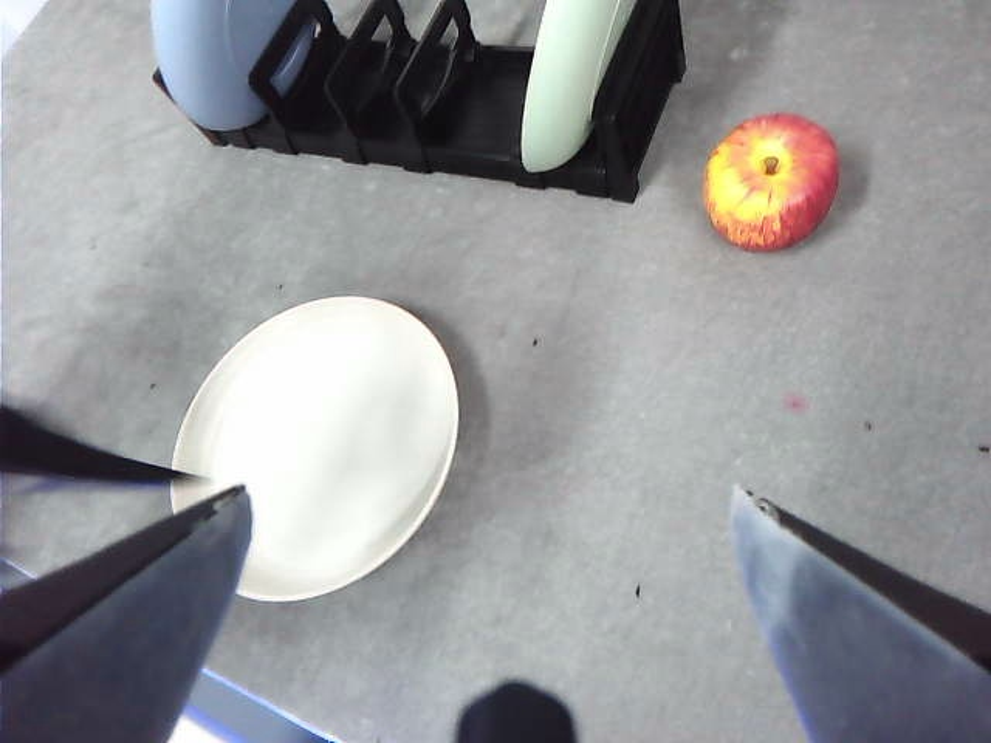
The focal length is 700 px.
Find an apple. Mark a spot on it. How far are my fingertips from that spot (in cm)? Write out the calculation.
Where the fingertips would meet: pixel (507, 504), depth ~ 13.4 cm
Apple: pixel (771, 174), depth ~ 37.8 cm
Ahead = object depth - fingertip depth = 37.8 - 13.4 = 24.4 cm
Right of the fingertips ~ 14.2 cm
Down from the fingertips ~ -13.1 cm
Straight-line distance = sqrt(ahead**2 + right**2 + down**2) = sqrt(24.4**2 + 14.2**2 + (-13.1)**2) = 31.1 cm
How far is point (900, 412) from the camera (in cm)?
36.5
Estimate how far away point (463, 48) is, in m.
0.543
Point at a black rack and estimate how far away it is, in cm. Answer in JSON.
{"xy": [431, 104], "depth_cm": 52.5}
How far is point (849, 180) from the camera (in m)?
0.429
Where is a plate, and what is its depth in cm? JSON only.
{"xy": [329, 410], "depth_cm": 47.3}
